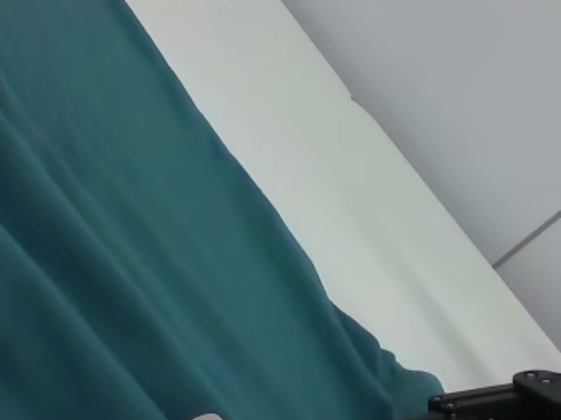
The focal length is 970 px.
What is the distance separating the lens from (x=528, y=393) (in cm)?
37.3

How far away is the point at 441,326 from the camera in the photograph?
632 mm

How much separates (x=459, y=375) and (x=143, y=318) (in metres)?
0.333

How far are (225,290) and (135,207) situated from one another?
0.170 feet

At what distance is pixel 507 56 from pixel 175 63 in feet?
1.412

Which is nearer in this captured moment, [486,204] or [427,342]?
[427,342]

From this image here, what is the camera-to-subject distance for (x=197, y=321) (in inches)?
14.78

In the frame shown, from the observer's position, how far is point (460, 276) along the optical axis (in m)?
0.764

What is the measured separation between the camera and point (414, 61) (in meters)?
0.958

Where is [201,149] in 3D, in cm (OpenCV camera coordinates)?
(-4.1, -3.1, 50.7)

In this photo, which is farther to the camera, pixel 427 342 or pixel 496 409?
pixel 427 342

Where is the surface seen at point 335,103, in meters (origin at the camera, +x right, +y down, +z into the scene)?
(0.049, -0.094, 0.862)

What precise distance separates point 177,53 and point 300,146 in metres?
0.117

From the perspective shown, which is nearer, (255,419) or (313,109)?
(255,419)

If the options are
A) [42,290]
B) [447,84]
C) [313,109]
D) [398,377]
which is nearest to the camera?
[42,290]

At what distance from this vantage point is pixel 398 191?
80.8cm

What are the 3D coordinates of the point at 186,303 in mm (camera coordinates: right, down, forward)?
(-36, 37, 378)

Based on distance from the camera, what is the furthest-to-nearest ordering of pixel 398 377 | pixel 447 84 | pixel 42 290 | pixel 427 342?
1. pixel 447 84
2. pixel 427 342
3. pixel 398 377
4. pixel 42 290

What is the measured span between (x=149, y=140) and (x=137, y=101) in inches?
1.25

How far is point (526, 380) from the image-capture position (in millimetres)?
382

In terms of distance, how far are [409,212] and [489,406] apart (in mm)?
422

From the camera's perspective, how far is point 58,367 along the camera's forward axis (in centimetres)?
26.1

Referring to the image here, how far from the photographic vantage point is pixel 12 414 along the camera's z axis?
0.813ft
